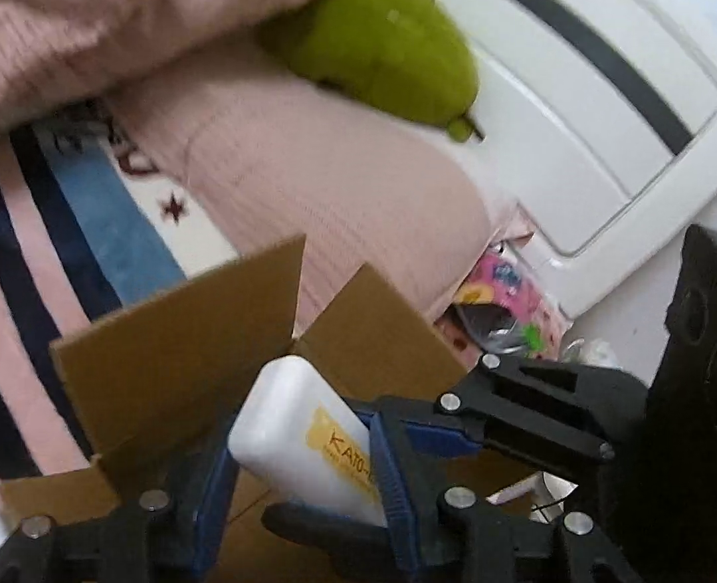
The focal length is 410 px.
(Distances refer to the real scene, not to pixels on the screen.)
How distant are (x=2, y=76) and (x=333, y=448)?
1.258 ft

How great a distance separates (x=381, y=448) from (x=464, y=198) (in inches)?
17.12

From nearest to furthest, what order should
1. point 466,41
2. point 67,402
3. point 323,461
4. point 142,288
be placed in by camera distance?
1. point 323,461
2. point 67,402
3. point 142,288
4. point 466,41

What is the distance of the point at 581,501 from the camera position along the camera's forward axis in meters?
0.11

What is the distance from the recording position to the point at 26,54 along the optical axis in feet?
0.71

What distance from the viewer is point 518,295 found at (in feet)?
1.54

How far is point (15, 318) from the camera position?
9.41 inches

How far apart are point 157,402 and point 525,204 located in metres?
0.62

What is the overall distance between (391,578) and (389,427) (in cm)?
4.1

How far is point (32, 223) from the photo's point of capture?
0.29 metres

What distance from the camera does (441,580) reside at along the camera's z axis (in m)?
0.06

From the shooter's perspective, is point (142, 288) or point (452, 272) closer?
point (142, 288)

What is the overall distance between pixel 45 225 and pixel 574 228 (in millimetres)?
709

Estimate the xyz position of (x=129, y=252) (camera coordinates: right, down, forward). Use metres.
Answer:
(-0.210, -0.039, 0.333)

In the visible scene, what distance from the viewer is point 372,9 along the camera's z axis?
0.46 m

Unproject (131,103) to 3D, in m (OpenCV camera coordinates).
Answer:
(-0.262, -0.232, 0.396)

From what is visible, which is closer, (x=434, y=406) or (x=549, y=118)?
(x=434, y=406)

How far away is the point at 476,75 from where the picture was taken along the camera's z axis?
53.9cm

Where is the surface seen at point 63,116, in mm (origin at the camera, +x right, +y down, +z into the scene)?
(-358, -230, 377)

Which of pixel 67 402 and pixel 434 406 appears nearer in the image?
pixel 434 406

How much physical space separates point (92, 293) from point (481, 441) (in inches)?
12.54

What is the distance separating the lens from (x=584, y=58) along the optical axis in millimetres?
492

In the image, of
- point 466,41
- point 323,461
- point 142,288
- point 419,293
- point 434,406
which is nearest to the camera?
point 323,461
